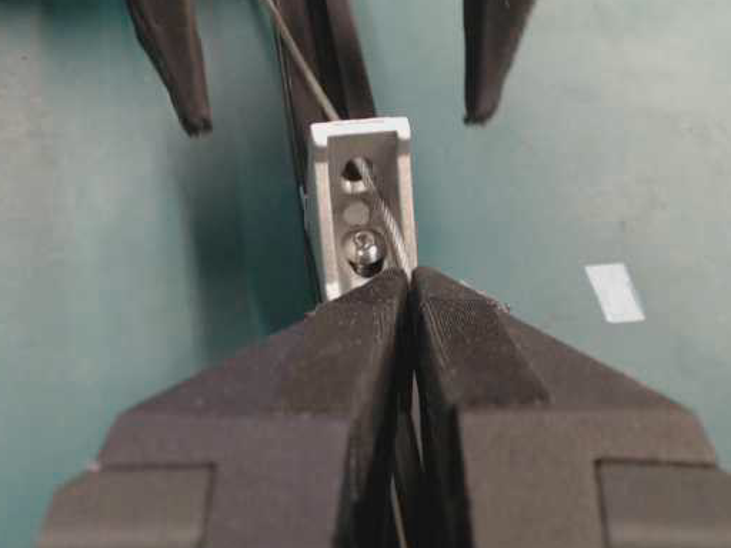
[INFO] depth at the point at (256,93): 26.4 centimetres
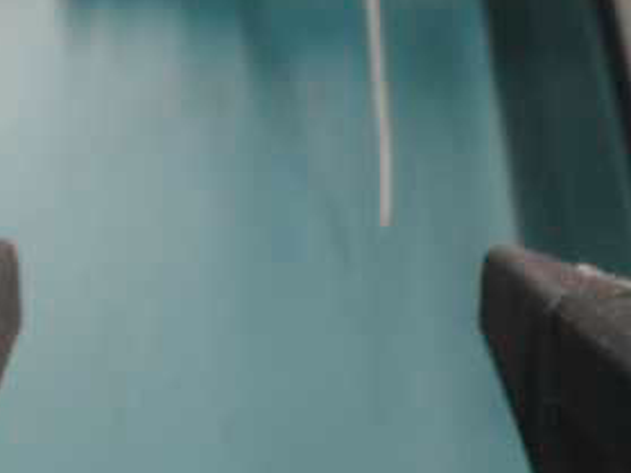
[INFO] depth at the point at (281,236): 38.4 centimetres
